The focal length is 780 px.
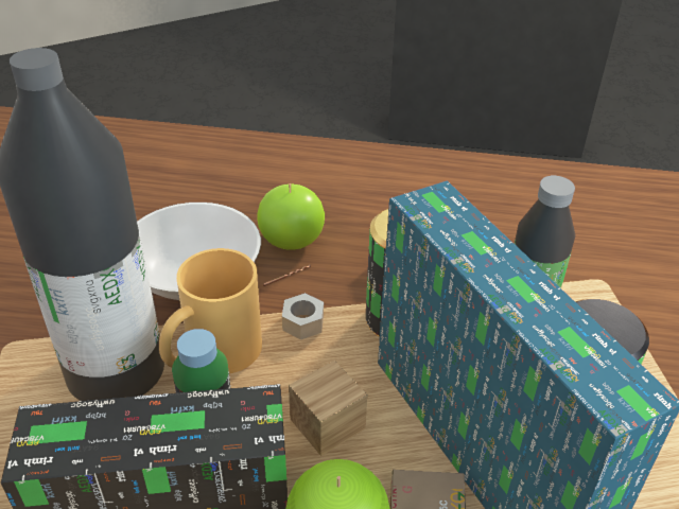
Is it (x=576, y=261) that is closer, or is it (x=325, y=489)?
(x=325, y=489)

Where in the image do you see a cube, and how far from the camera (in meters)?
[328,407], 0.638 meters

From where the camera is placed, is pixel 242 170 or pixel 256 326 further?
pixel 242 170

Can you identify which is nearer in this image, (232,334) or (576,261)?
(232,334)

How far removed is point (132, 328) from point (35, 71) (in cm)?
22.8

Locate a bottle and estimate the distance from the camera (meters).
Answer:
(79, 234), 0.572 meters

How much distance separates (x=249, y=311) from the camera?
69.3 centimetres

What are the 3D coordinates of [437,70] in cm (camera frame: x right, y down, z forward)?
(31.0, -58.1, 244.8)

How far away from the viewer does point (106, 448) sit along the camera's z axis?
571 millimetres

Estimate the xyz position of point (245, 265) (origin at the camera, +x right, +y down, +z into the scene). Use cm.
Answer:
(-8.5, 1.0, 71.3)

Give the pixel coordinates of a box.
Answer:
(151, 452)

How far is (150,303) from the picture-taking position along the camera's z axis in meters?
0.67

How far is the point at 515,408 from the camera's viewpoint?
0.53 m

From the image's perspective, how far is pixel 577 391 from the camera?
1.521 ft

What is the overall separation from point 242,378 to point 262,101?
2.21 m

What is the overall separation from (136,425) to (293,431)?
14.6 centimetres

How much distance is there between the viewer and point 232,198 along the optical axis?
931mm

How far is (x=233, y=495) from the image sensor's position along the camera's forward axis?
59.4 centimetres

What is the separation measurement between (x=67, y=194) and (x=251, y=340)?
0.23m

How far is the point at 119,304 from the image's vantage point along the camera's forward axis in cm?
63.0
